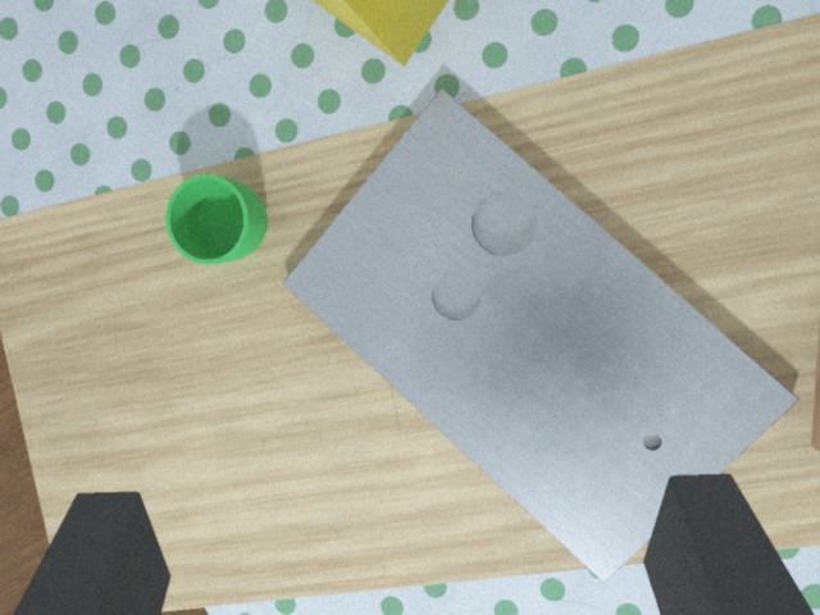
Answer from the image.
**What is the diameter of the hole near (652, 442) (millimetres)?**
~7 mm.

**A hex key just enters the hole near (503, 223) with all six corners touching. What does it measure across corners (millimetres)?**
~26 mm.

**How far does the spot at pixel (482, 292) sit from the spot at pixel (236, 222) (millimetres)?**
~115 mm.

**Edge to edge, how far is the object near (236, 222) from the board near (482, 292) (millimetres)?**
~20 mm.

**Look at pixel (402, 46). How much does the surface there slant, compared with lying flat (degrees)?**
~90 degrees.

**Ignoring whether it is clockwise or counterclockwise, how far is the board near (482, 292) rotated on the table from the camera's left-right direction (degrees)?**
~41 degrees.

